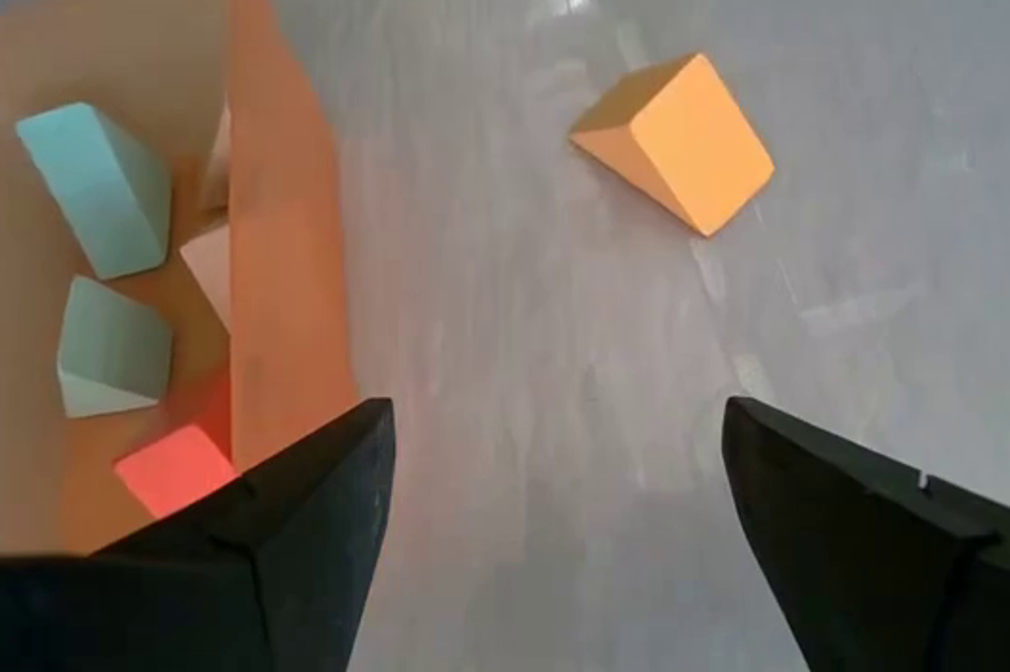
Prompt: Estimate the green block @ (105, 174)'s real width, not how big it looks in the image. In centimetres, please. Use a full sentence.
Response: The green block @ (105, 174) has a width of 3.7 cm.

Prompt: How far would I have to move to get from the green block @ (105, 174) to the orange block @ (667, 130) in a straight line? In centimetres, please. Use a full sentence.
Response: The orange block @ (667, 130) lies at a distance from the green block @ (105, 174) of about 18.5 cm.

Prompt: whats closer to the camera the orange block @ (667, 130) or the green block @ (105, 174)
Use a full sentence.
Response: Weighing the orange block @ (667, 130) against the green block @ (105, 174) for camera distance, the nearer is the orange block.

